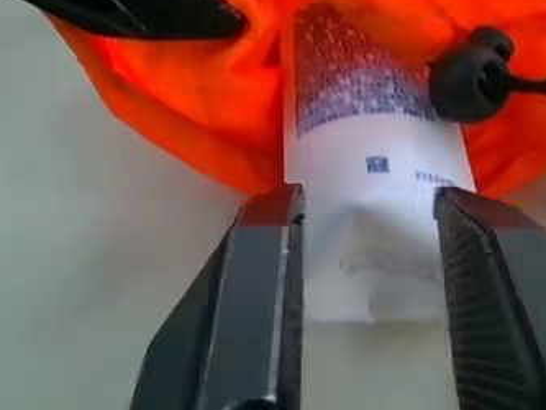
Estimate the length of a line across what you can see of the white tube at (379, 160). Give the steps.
True span: about 5.6 cm
Edges: (379, 46), (379, 320)
Apparent span = 320 - 46 = 274 px
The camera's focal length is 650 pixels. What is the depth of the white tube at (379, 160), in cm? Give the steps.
Depth = focal length * true span / apparent span = 650 * 5.6 / 274 = 13.3 cm
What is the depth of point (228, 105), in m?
0.14
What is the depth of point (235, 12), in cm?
12.9
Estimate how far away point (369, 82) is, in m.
0.13
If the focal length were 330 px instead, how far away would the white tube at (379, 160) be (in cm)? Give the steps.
Depth = focal length * true span / apparent span = 330 * 5.6 / 274 = 6.7 cm
